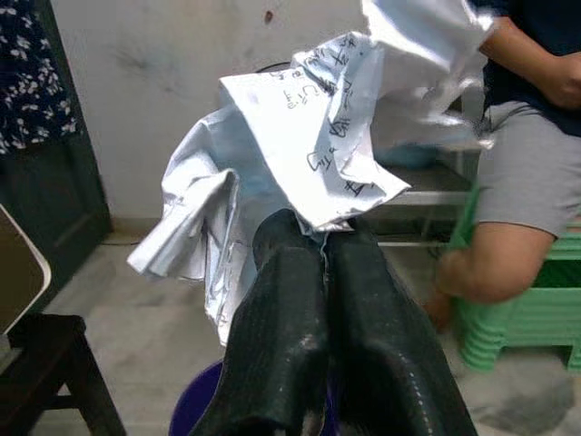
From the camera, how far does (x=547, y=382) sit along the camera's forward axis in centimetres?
93.4

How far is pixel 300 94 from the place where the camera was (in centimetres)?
10.0

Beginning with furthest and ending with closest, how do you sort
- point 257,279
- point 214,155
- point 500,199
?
point 500,199 → point 214,155 → point 257,279

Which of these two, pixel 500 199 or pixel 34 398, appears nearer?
pixel 34 398

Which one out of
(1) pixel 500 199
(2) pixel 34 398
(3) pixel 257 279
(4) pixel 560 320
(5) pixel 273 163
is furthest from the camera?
(4) pixel 560 320

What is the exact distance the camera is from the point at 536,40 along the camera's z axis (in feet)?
2.449

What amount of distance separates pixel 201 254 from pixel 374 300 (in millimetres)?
70

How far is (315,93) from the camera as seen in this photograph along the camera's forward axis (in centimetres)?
9.9

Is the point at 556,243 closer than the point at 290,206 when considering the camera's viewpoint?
No

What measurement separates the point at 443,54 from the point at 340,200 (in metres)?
0.041

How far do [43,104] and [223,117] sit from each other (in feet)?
4.000

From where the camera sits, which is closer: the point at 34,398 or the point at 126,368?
the point at 34,398

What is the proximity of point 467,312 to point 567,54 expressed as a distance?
0.624 m

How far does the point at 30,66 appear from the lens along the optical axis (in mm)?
1025

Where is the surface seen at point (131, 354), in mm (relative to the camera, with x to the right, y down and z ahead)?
(-435, 381, 1018)

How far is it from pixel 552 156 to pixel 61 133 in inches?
50.06

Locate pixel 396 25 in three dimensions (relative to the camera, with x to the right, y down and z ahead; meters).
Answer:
(0.024, -0.042, 0.082)

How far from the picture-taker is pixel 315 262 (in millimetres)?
70

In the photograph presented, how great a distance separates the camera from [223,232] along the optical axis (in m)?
0.117

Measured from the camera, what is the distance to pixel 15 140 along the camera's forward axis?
990mm

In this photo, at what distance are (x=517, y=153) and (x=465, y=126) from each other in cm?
73.6

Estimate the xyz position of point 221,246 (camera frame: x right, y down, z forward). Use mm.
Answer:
(-21, 10, 117)

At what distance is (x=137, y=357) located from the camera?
101.2 cm
